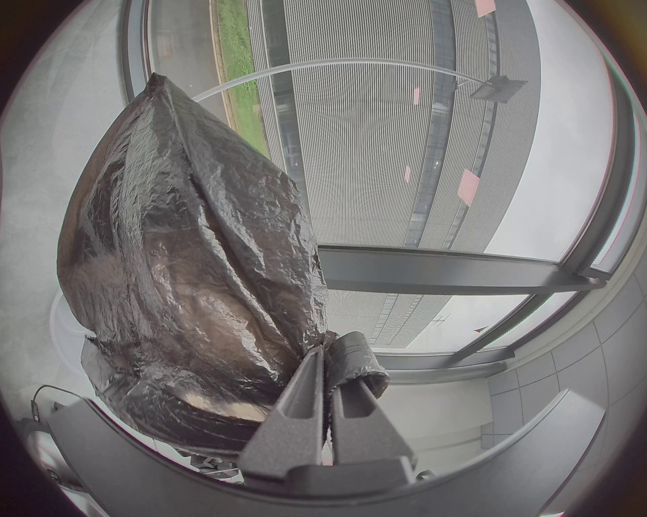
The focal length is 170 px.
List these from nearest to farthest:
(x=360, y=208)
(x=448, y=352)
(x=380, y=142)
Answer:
(x=380, y=142) < (x=360, y=208) < (x=448, y=352)

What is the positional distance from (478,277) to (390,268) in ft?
1.234

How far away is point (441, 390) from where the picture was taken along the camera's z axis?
164.5 cm

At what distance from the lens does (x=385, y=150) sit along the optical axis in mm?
476

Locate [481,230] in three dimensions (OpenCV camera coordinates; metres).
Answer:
(0.653, -0.121, 0.567)

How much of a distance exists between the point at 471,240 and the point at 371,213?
1.493ft

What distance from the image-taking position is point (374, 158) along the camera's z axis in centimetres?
48.9

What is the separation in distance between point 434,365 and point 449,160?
2023mm

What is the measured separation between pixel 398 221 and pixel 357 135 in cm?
33.5

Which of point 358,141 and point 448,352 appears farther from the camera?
point 448,352

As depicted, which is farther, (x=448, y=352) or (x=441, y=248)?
(x=448, y=352)

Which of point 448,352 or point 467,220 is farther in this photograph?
point 448,352

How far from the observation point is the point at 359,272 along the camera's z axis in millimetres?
599

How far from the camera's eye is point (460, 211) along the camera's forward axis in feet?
1.823

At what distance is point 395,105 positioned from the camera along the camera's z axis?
0.396m

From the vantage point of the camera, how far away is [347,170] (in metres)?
0.516

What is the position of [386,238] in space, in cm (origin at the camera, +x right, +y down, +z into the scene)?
(23.7, -7.9, 64.0)

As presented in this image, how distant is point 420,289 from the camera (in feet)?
1.844

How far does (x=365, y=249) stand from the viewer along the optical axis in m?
0.672

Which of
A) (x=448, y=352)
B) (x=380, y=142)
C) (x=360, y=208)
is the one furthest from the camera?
(x=448, y=352)

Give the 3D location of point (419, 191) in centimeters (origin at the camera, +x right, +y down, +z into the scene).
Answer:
(34.4, -24.6, 55.7)

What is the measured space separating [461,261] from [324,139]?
697 mm

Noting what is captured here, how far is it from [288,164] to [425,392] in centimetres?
270.5
